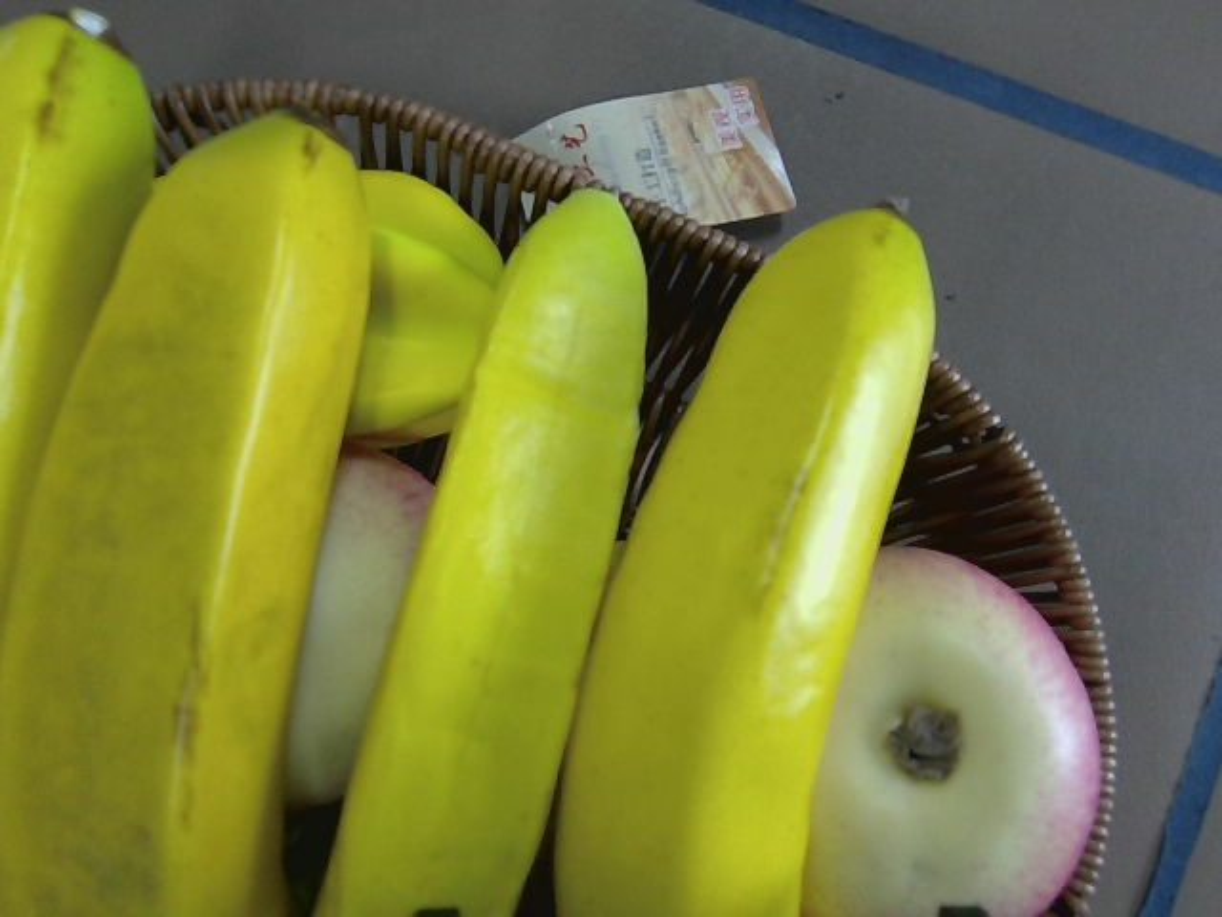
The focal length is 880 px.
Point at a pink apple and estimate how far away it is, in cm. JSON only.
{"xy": [379, 497], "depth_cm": 16.4}
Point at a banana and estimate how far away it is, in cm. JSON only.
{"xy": [728, 616], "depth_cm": 13.6}
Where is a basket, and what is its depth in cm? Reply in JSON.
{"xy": [974, 497], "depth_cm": 20.8}
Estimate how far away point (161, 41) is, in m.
0.247
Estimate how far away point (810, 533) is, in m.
0.139
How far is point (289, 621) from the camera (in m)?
0.138
